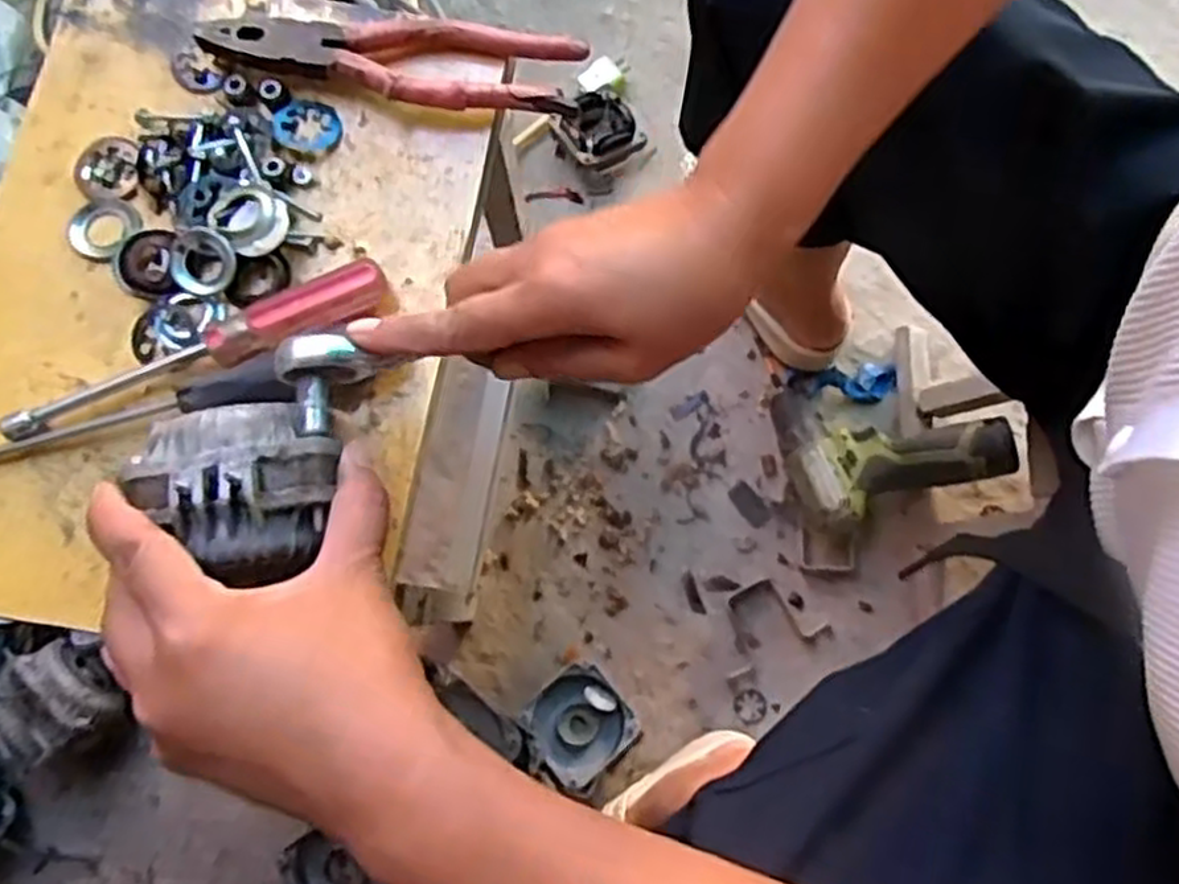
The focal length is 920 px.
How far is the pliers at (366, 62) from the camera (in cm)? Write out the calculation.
Opposite edges: (206, 52), (562, 97)
Physical size parallel to the image plane ≈ 18.8 cm
Apparent size = √((562 - 206)² + (97 - 52)²) = 359 px
Distance from the camera = focal length · physical size / apparent size = 920 · 18.8 / 359 = 48.2 cm
